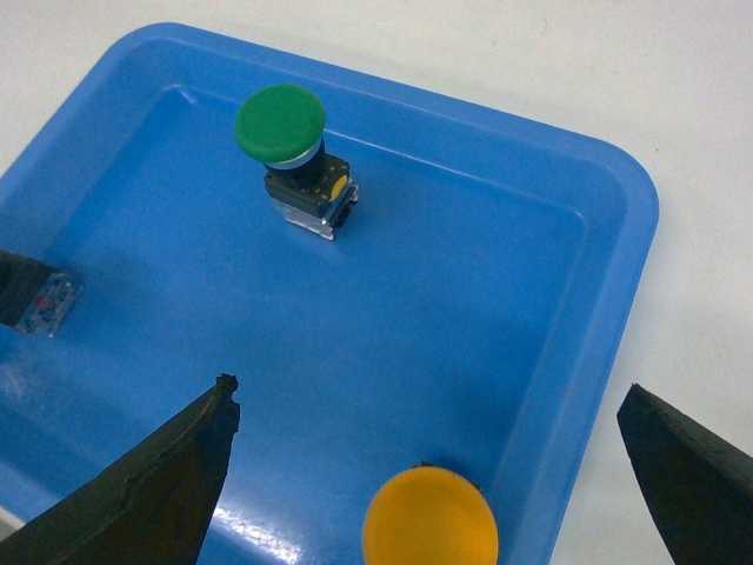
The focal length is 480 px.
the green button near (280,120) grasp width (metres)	0.038
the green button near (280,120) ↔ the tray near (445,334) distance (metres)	0.123
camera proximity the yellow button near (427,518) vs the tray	yellow button
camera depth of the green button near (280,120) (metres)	0.195
